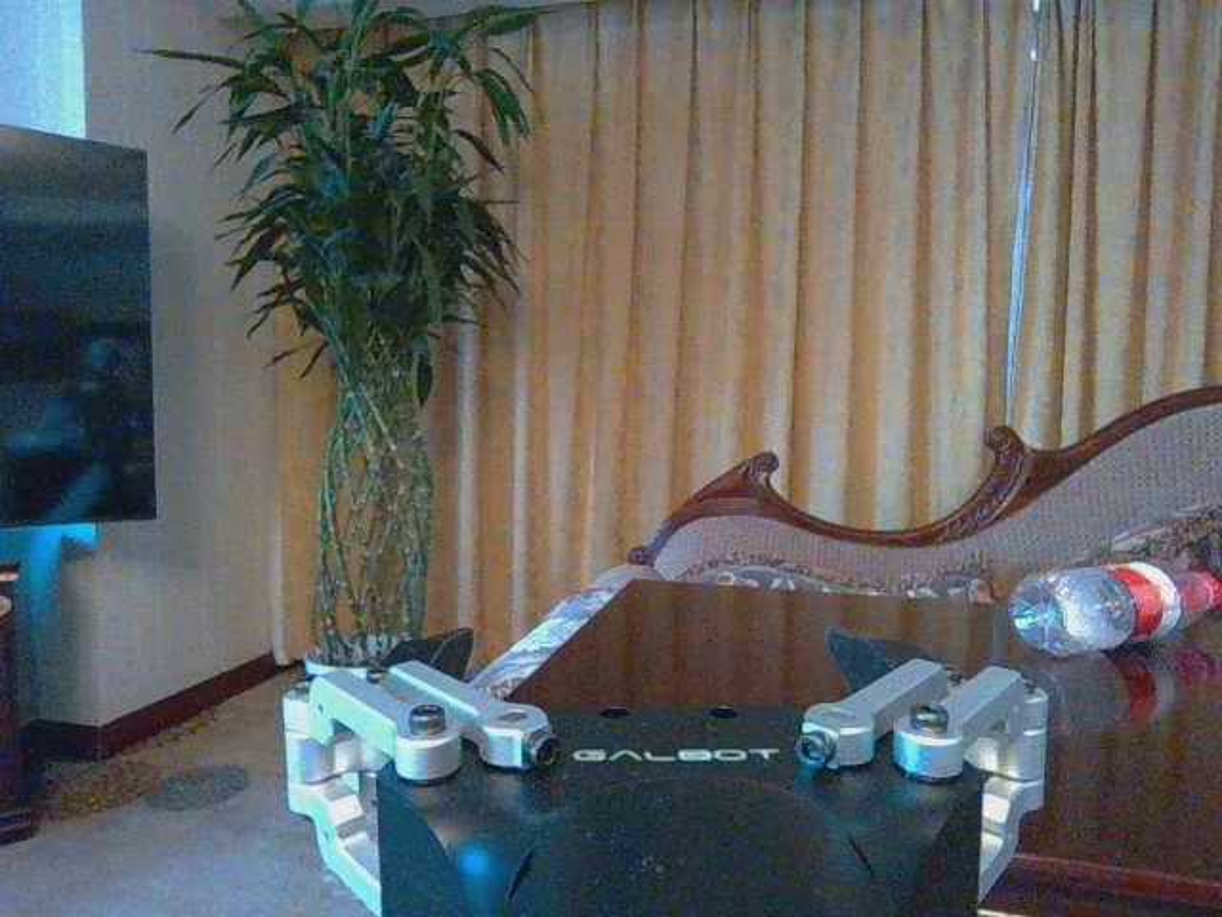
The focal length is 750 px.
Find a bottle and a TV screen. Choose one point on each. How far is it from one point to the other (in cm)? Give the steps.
Bottle: pixel (1108, 602), depth ≈ 54.7 cm
TV screen: pixel (75, 325), depth ≈ 182.6 cm
Difference in the image plane ≈ 174.2 cm
Depth difference = 182.6 − 54.7 = 127.9 cm
Distance = √(difference in the image plane² + depth difference²) = √(174.2² + 127.9²) = 216.1 cm
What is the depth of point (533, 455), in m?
2.591
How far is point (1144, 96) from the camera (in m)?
2.163
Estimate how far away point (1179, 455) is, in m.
1.667
